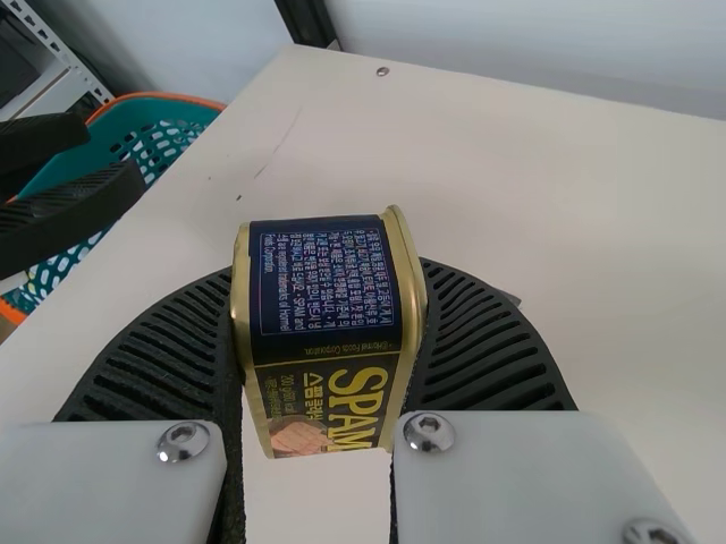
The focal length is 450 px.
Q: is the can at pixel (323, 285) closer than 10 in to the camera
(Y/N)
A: Y
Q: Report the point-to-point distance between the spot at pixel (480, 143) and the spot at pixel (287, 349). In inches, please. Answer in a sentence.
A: The vector from the spot at pixel (480, 143) to the spot at pixel (287, 349) has a length of 14 in.
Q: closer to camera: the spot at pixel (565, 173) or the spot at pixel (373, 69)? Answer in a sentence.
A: Of the two, the spot at pixel (565, 173) and the spot at pixel (373, 69), the one nearest the camera is the spot at pixel (565, 173).
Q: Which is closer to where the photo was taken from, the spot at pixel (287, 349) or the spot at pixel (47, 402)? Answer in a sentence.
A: In this photo, of the spot at pixel (287, 349) and the spot at pixel (47, 402), the one closer to the camera is the spot at pixel (287, 349).
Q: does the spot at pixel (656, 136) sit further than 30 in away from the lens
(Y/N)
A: N
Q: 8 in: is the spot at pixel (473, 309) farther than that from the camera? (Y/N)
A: N
